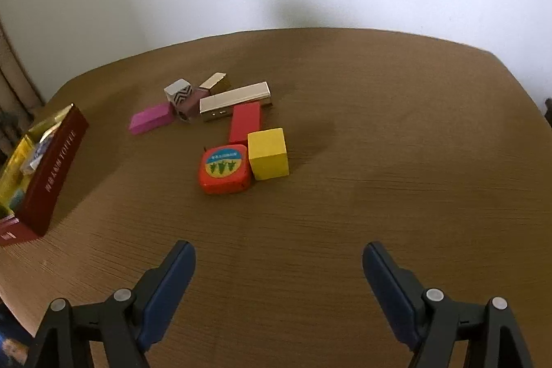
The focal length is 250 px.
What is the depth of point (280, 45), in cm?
39.7
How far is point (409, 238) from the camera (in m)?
0.17
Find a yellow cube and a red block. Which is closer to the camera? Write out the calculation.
Yellow cube: pixel (267, 153), depth ≈ 20.9 cm
Red block: pixel (244, 122), depth ≈ 26.1 cm
Comparison: 20.9 < 26.1
Closer: yellow cube
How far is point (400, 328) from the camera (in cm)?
6.7
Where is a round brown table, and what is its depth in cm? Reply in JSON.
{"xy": [404, 155], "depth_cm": 22.1}
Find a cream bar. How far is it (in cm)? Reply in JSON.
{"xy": [235, 101], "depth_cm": 28.4}
